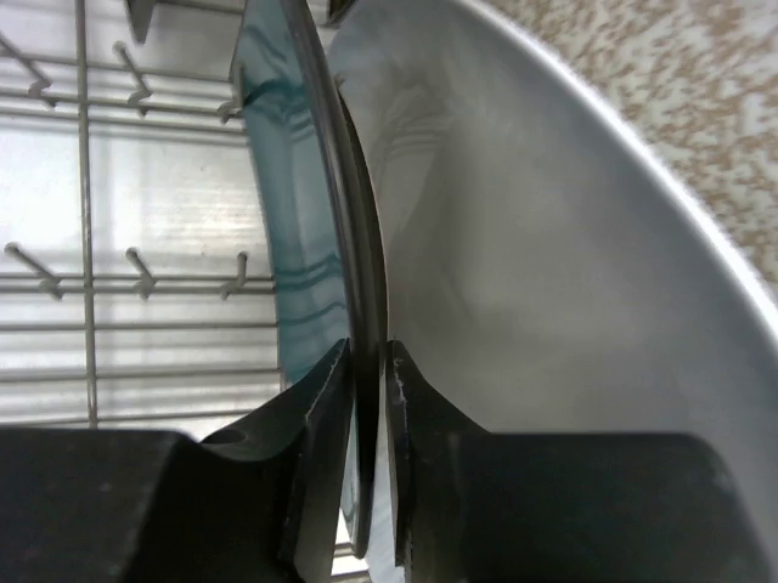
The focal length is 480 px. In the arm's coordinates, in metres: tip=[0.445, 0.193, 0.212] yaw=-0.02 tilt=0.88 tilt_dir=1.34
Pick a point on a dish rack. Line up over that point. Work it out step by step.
Dish rack: at (139, 306)
Where the gripper would land: (314, 312)
Error right in the picture ≈ -0.110 m
Error up in the picture ≈ 0.005 m
Picture right, in the arm's axes = (cos(yaw), sin(yaw)) = (cos(-0.02), sin(-0.02)) = (1.000, -0.020)
Picture up, in the arm's axes = (-sin(yaw), cos(yaw)) = (0.020, 1.000)
Move = error right × picture right + error up × picture up = -0.110 × (1.000, -0.020) + 0.005 × (0.020, 1.000) = (-0.110, 0.007) m
Goal = tip + move = (0.445, 0.193) + (-0.110, 0.007) = (0.335, 0.200) m
Distance to move = √((-0.110)² + 0.007²) = 0.110 m
Already lined up (within 0.02 m)? 0.110 ≥ 0.02, so no
